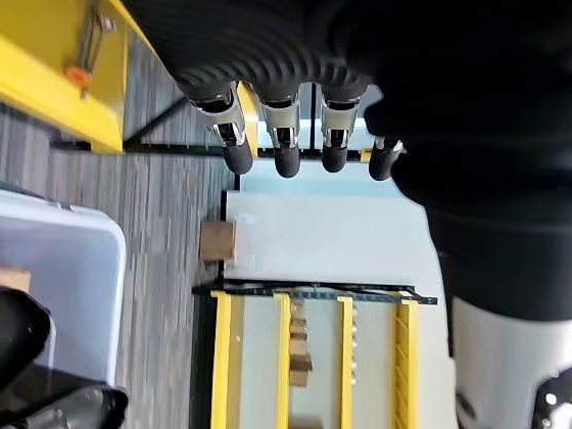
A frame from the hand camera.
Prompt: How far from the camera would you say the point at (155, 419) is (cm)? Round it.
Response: ~127 centimetres

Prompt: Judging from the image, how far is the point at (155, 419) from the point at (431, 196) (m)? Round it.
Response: ~1.56 metres

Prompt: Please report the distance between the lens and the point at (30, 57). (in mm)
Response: ~674 millimetres

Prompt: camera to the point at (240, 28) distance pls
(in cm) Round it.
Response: ~8 centimetres

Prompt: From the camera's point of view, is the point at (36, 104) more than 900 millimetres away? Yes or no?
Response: No

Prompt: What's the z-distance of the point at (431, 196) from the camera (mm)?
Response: ~70 millimetres

